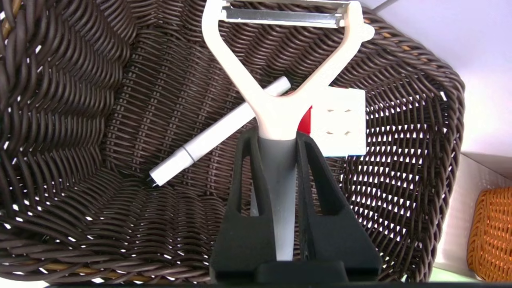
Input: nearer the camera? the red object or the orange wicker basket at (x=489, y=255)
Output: red object
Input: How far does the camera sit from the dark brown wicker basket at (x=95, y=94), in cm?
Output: 17.8
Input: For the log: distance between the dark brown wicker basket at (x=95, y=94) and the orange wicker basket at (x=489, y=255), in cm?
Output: 51.4
